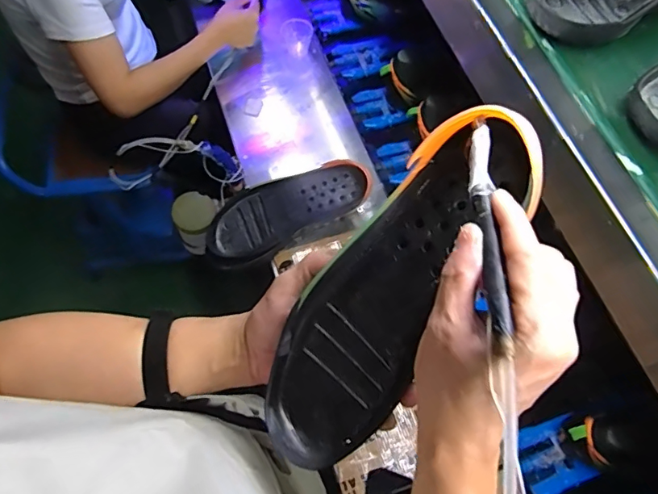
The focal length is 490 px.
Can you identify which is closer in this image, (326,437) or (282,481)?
(326,437)

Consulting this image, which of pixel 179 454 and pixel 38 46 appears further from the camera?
pixel 38 46

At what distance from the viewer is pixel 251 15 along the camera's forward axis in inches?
37.79

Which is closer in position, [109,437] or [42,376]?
[109,437]

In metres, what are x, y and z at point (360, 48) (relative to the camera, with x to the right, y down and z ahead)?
(0.072, -0.452, 1.114)

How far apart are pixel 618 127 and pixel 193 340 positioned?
17.86 inches

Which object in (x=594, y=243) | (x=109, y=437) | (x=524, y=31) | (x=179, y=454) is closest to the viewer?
(x=109, y=437)

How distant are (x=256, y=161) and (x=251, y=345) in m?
0.584

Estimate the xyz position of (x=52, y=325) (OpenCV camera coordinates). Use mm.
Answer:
(-237, 67, 419)

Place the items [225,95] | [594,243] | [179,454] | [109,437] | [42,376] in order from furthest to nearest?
[225,95]
[594,243]
[42,376]
[179,454]
[109,437]

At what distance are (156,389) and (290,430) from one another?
5.07 inches

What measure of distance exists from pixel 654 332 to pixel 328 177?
1.940 feet

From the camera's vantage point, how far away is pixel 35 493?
239 mm

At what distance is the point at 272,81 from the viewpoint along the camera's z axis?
102.2 centimetres

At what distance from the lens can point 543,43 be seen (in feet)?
1.750

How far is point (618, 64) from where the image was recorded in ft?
1.761

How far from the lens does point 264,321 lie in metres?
0.397

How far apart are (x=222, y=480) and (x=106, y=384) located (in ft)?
0.453

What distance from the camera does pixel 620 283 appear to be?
34.27 inches

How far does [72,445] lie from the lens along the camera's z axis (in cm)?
27.7

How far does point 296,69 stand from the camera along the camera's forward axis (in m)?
1.042

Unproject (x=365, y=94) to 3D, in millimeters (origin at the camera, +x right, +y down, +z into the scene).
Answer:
(79, -328, 1056)

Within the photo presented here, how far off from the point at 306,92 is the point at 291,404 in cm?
77.8
